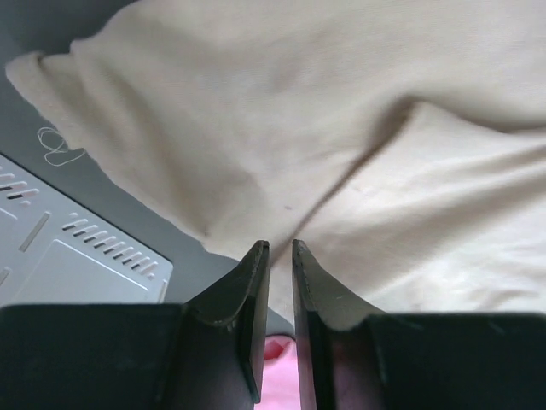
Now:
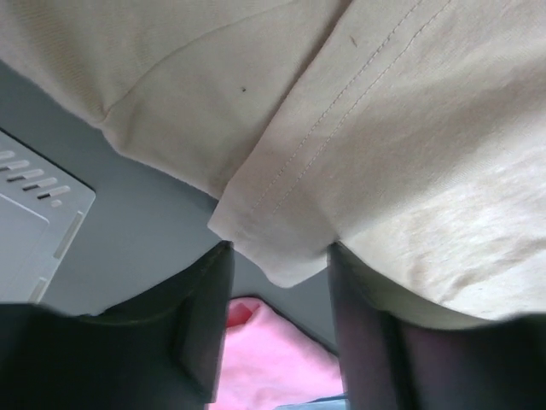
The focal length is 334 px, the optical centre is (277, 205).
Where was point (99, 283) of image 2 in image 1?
hidden
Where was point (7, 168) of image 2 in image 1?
[121, 254]
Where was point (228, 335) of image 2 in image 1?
[264, 366]
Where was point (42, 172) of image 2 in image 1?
[141, 254]
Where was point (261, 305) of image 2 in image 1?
[291, 342]
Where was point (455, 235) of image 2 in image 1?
[441, 288]
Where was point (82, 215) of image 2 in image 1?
[166, 283]
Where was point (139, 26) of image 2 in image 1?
[227, 184]
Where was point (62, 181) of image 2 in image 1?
[153, 259]
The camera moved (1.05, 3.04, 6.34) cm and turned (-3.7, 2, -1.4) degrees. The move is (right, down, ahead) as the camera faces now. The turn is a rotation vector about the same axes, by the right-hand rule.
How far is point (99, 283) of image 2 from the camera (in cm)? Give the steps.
Match in image 1: hidden, so can't triangulate
Depth by eye: about 24.7 cm
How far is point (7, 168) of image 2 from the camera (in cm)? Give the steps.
Match in image 1: (121, 254)
Lens distortion: small
With the camera's turn undone = (121, 254) rotated by (3.7, -2, 1.4) degrees = (107, 229)
Shift in x = 107 - 7 = 100 px
Pixels from centre = 107 - 277 = -170 px
Depth = (focal length * move right - pixels from centre * move ahead) / shift = (334 * 1.05 - (-170) * 6.34) / 100 = (350.7 - (-1077.8)) / 100 = 1428.5 / 100 = 14.3 cm
